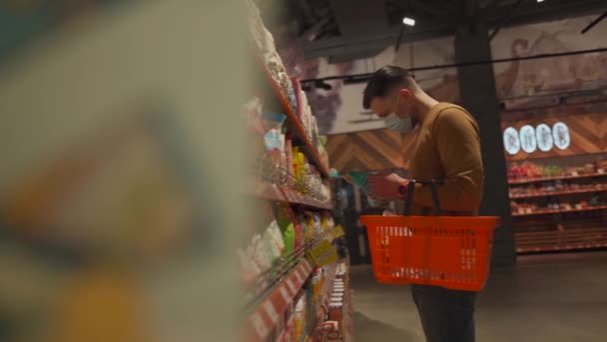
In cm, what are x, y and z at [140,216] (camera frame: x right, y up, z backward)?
(-16, -4, -39)

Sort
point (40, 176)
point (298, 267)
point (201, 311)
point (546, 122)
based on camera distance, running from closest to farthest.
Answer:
point (40, 176), point (201, 311), point (298, 267), point (546, 122)

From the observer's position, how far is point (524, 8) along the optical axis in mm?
6840

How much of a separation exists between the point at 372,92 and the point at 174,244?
1695 millimetres

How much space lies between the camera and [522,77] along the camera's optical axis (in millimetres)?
8414

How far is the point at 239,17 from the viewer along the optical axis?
0.52 m

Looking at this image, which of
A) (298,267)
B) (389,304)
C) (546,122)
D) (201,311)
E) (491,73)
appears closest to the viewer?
(201,311)

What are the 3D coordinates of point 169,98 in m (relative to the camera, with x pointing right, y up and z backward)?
(-0.14, 0.07, -0.41)

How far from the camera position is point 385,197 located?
174 cm

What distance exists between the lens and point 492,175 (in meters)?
6.93

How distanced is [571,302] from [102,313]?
5027 mm

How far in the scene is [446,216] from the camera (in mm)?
1581

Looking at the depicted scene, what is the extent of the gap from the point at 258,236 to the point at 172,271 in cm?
57

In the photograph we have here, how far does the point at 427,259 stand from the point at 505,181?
608 cm

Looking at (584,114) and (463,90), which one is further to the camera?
(584,114)

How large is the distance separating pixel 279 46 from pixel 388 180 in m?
0.93

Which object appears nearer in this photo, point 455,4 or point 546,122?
point 455,4

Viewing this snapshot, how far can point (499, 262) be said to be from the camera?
22.3 feet

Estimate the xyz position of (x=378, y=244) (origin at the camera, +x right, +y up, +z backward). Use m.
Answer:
(0.33, -0.32, -1.78)

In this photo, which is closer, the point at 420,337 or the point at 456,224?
the point at 456,224

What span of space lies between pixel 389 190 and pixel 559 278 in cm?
521

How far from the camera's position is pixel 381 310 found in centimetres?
458

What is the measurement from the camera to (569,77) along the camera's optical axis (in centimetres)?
818
